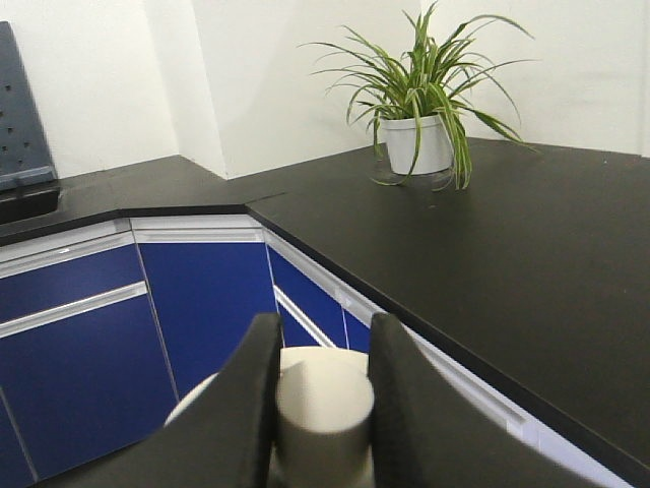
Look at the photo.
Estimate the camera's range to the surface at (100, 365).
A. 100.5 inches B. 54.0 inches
B. 54.0 inches
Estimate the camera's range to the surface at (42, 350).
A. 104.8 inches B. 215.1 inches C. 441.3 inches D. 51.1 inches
D. 51.1 inches
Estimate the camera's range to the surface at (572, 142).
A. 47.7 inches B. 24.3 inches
A. 47.7 inches
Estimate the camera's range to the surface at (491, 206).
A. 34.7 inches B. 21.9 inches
A. 34.7 inches
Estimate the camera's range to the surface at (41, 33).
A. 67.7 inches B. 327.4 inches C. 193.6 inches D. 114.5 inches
A. 67.7 inches
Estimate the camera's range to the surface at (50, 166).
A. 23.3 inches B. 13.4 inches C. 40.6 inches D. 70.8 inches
D. 70.8 inches
